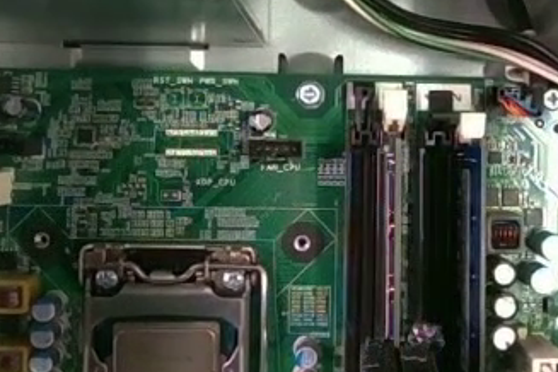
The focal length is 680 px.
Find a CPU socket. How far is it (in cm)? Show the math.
Location: (174, 316)
Opposite edges: (83, 361), (266, 360)
Apparent span = sqrt((266 - 83)^2 + (361 - 360)^2) = 183 px
Real span ≈ 5.1 cm
Depth = focal length * real span / apparent span = 680 * 5.1 / 183 = 19.0 cm
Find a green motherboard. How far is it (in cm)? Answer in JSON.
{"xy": [75, 268], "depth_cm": 19.3}
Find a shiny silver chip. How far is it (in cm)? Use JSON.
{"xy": [166, 362], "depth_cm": 18.9}
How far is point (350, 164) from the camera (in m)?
0.199
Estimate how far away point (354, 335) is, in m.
0.190
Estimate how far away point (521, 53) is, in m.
0.197
